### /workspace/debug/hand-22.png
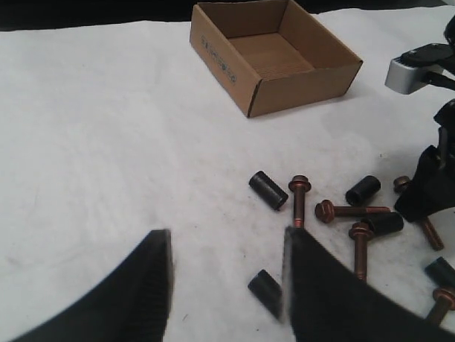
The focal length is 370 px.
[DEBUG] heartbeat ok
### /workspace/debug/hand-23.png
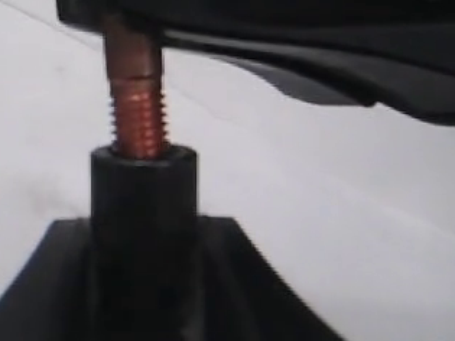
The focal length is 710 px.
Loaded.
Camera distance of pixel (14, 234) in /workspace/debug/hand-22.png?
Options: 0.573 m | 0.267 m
0.267 m
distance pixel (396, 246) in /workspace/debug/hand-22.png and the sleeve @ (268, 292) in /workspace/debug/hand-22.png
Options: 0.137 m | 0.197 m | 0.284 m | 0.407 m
0.137 m
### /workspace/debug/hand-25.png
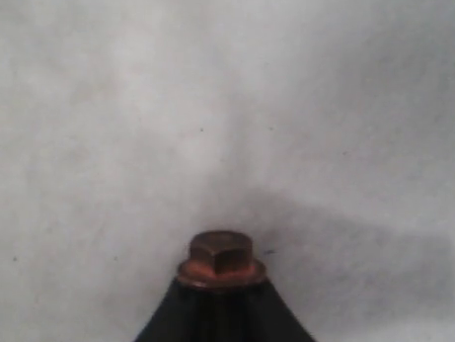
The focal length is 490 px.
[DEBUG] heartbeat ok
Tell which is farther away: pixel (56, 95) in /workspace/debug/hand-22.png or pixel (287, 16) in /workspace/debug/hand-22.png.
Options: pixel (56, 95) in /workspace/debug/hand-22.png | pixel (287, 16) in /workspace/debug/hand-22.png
pixel (287, 16) in /workspace/debug/hand-22.png
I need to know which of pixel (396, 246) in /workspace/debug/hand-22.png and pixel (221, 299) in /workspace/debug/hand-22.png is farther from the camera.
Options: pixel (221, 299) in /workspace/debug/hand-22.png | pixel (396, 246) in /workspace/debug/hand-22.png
pixel (396, 246) in /workspace/debug/hand-22.png
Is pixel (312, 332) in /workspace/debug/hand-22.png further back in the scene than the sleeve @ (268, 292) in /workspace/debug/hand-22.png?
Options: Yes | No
No
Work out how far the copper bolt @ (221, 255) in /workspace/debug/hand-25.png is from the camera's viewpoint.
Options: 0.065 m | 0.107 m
0.107 m
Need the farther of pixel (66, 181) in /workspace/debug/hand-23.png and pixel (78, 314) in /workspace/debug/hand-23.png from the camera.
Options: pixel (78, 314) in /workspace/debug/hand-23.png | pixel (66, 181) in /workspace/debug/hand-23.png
pixel (66, 181) in /workspace/debug/hand-23.png
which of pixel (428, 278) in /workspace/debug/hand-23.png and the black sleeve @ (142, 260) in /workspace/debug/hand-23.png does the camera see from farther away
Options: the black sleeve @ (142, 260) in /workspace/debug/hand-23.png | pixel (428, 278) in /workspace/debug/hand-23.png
pixel (428, 278) in /workspace/debug/hand-23.png
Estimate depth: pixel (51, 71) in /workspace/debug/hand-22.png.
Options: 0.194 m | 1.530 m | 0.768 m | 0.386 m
0.386 m
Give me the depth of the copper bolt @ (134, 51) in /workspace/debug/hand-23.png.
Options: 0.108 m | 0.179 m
0.108 m
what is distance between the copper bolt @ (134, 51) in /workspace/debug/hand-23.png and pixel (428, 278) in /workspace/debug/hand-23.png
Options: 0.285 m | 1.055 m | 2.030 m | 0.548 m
0.548 m
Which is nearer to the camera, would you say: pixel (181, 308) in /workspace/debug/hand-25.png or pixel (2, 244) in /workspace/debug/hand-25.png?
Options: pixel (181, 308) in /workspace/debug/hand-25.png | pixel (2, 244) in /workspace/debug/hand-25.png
pixel (181, 308) in /workspace/debug/hand-25.png
